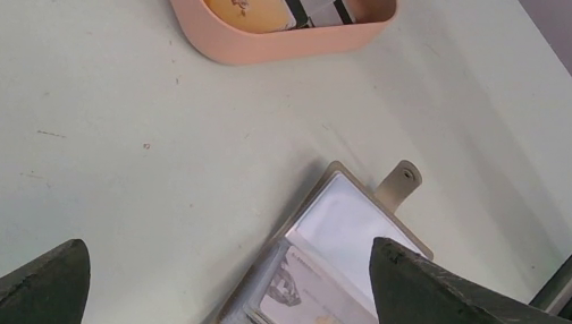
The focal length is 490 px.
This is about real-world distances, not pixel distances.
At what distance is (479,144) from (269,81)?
0.716ft

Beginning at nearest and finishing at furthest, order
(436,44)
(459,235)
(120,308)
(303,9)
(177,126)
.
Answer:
1. (120,308)
2. (177,126)
3. (303,9)
4. (459,235)
5. (436,44)

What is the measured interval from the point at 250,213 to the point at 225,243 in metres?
0.029

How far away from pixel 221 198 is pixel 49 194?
10.6 cm

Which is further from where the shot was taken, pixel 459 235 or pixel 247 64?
pixel 459 235

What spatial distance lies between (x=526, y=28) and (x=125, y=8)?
47.4 centimetres

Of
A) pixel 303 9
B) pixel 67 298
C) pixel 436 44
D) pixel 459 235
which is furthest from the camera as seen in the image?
pixel 436 44

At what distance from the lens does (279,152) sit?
35.4 centimetres

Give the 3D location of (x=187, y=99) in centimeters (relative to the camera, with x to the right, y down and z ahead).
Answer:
(-6.8, -4.3, 33.3)

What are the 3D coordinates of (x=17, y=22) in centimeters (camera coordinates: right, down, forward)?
(-16.8, -8.8, 29.4)

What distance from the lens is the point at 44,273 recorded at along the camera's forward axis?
0.107m

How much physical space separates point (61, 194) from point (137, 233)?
4.9 centimetres

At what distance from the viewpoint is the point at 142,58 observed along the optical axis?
329mm

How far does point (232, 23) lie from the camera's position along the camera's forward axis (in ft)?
1.133

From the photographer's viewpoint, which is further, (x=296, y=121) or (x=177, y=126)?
(x=296, y=121)

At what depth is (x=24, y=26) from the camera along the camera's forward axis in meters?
0.295

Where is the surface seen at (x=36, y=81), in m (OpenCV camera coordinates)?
(-0.152, -0.050, 0.285)

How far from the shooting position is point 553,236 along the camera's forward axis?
1.557 feet

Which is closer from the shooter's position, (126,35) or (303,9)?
(126,35)

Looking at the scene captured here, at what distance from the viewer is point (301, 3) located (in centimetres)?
37.0

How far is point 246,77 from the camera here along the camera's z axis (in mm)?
367

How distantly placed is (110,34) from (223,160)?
11.4cm

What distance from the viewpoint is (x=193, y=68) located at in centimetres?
34.6
